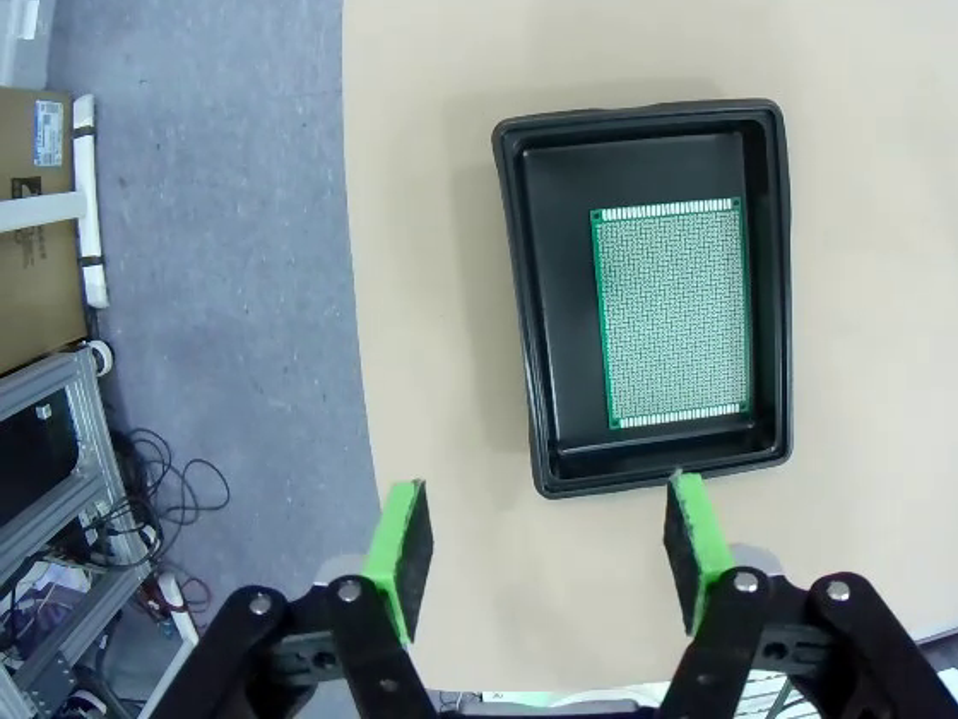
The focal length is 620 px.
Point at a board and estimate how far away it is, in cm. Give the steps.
Position in the image: (671, 317)
Edge pixels: (665, 202), (684, 420)
Apparent size = √((684 - 665)² + (420 - 202)²) = 219 px
Actual size ≈ 12.0 cm
Depth = focal length · actual size / apparent size = 620 · 12.0 / 219 = 34.0 cm
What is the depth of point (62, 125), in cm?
101.6
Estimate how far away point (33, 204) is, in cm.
91.6
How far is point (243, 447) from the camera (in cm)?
127.2
